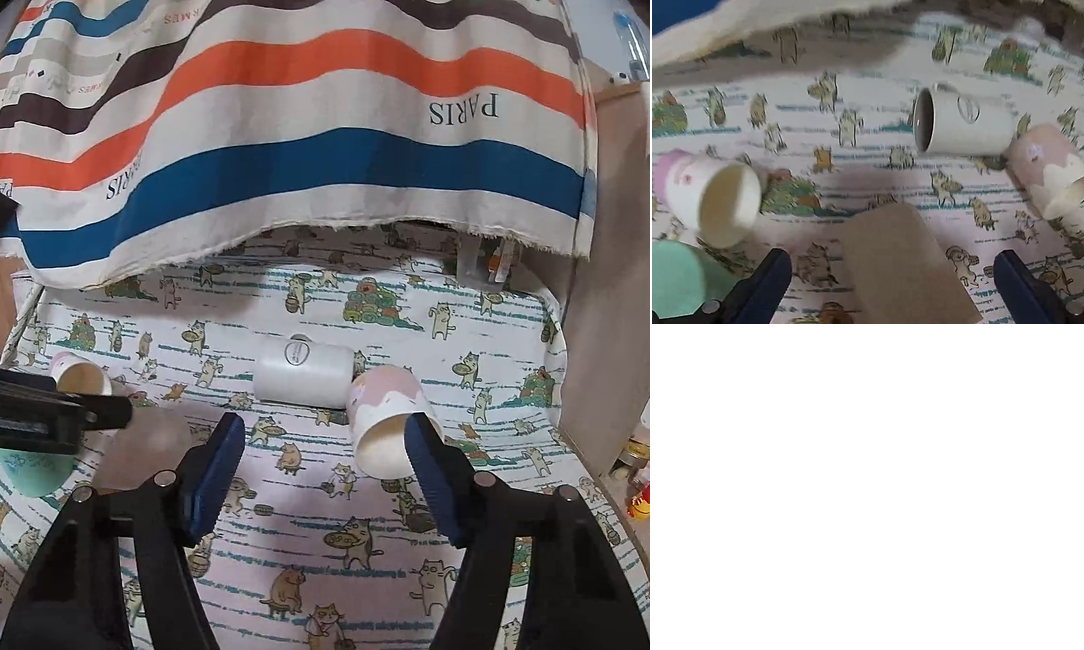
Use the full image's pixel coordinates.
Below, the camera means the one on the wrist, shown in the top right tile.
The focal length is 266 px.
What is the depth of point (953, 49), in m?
0.310
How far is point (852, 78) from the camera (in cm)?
32.1
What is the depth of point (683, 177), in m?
0.172
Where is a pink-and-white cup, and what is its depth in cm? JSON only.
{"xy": [1049, 170], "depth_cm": 24.8}
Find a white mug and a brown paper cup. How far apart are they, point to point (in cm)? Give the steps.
White mug: at (960, 122), depth: about 28.3 cm
Brown paper cup: at (904, 278), depth: about 15.5 cm
Gap across the image: about 14.1 cm
Depth gap = 28.3 - 15.5 = 12.8 cm
Straight-line distance = sqrt(gap across the image^2 + depth gap^2) = sqrt(14.1^2 + 12.8^2) = 19.0 cm
